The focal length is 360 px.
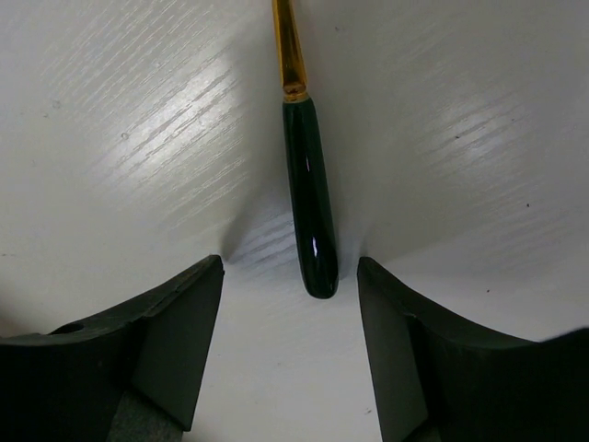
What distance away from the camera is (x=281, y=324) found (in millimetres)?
172

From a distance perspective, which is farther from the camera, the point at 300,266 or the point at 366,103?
the point at 300,266

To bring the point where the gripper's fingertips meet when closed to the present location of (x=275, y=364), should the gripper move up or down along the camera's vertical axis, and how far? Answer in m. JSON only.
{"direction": "down", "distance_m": 0.057}

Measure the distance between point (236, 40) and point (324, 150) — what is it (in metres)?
0.04

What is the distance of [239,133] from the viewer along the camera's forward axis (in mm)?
124

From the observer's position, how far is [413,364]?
73 millimetres

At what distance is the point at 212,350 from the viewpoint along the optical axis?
0.611 feet

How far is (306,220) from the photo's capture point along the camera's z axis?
13.0 cm

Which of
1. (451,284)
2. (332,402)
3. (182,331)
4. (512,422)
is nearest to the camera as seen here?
(512,422)

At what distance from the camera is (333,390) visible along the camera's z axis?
195 mm

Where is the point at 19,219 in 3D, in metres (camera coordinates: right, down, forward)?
(-0.120, 0.001, 0.152)

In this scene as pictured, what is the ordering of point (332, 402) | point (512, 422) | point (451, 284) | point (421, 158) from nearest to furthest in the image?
point (512, 422)
point (421, 158)
point (451, 284)
point (332, 402)

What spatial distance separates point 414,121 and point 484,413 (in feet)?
0.29

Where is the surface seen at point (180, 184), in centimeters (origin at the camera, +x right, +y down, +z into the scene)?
(-4.6, -1.3, 13.6)

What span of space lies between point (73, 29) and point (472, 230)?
0.498 ft

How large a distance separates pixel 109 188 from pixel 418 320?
122 millimetres

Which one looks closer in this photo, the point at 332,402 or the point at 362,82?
the point at 362,82

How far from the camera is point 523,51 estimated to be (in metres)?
0.10

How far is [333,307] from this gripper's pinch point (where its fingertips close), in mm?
32

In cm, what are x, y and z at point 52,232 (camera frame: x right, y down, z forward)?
(-10.8, 0.6, 15.4)

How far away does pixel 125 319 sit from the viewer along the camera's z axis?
0.08m

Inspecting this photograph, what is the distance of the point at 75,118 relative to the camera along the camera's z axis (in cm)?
12.6

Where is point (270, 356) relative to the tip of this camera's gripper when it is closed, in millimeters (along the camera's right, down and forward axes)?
(-11, 52, 35)

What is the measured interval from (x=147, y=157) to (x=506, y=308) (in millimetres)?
159

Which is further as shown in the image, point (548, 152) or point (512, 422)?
point (548, 152)

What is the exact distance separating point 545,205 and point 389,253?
0.06 meters

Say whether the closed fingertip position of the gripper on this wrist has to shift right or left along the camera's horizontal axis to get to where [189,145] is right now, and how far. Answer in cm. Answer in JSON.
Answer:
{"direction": "left", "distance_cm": 3.4}
